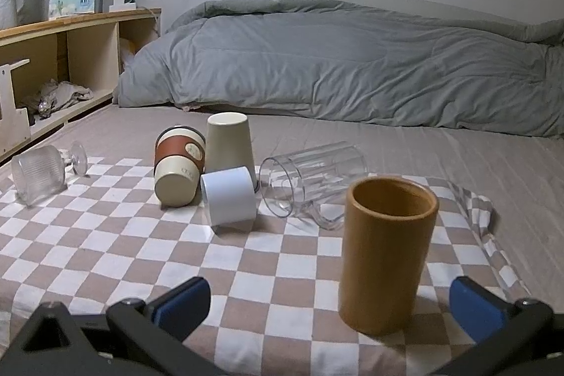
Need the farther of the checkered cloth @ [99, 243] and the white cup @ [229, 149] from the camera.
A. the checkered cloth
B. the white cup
B. the white cup
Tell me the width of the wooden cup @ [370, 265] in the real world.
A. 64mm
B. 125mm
A. 64mm
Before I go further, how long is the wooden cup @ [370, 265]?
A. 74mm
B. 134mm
B. 134mm
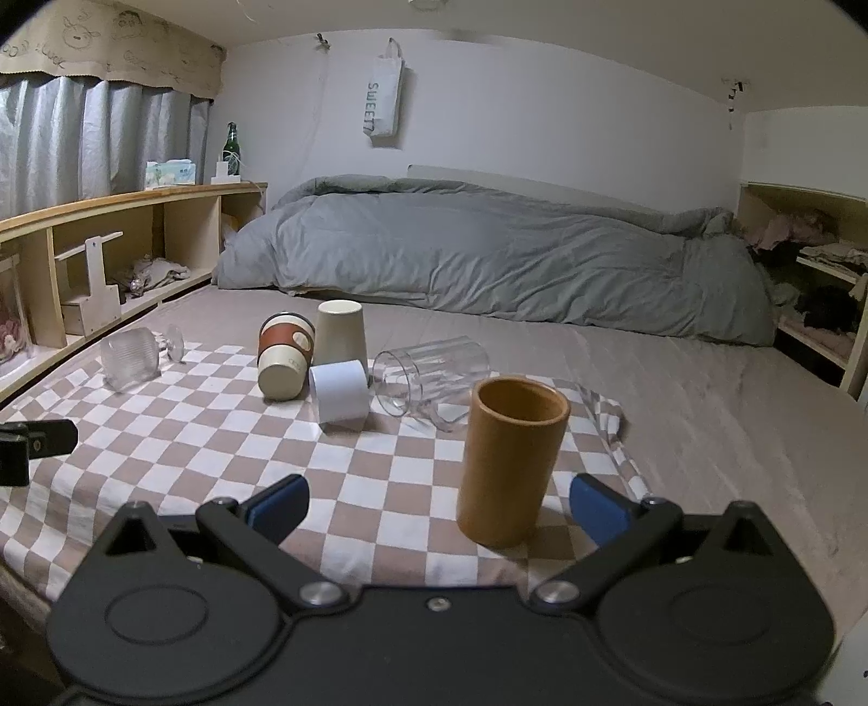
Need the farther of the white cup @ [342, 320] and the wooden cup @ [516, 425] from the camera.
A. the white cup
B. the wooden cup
A. the white cup
